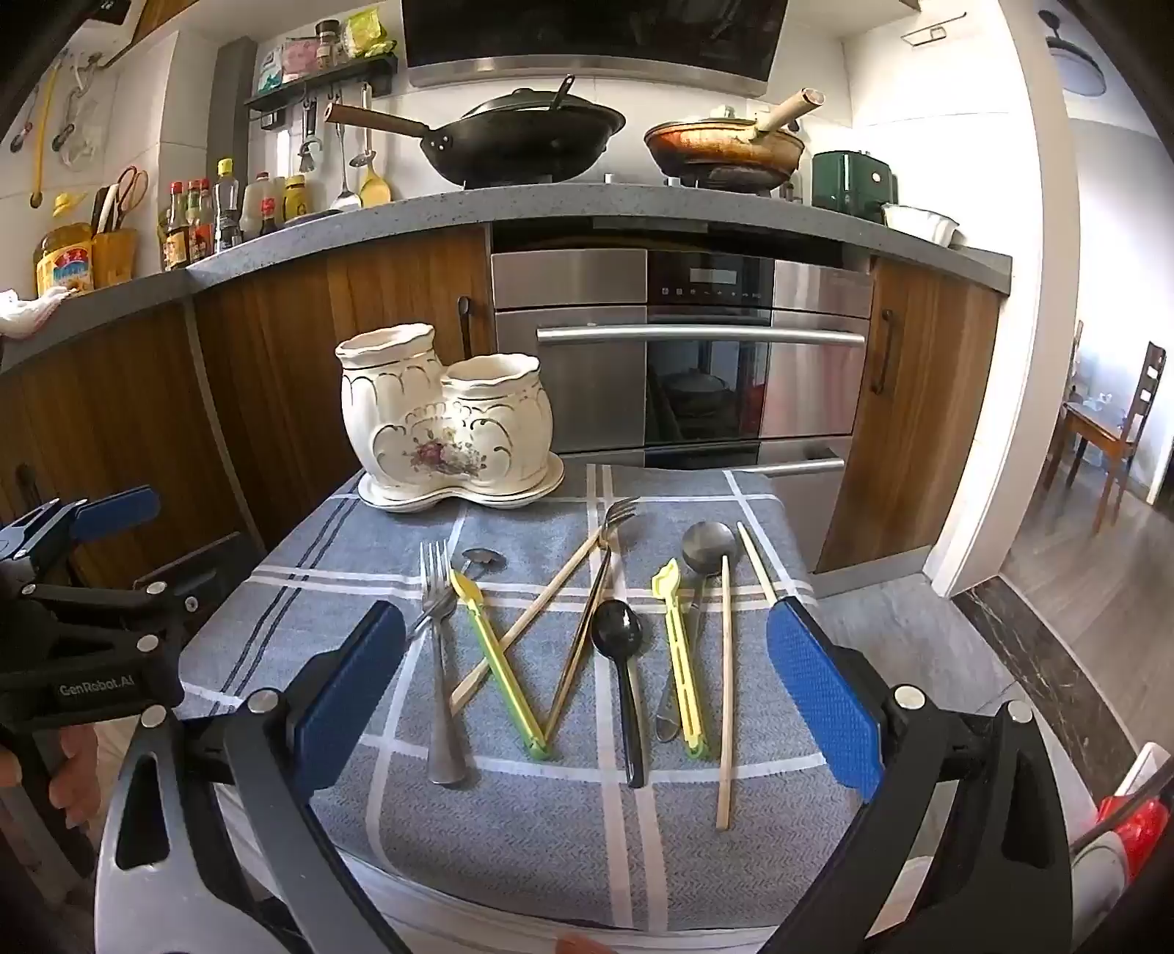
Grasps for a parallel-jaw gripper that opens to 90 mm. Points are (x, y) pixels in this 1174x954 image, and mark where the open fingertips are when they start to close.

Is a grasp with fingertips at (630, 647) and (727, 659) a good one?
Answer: No

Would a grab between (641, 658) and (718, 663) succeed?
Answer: Yes

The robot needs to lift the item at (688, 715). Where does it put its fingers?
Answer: [[651, 657], [704, 653]]

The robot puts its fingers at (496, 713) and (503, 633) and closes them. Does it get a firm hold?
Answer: No

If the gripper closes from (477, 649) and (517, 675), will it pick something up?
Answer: No

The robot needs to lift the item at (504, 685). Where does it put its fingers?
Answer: [[470, 671], [522, 652]]

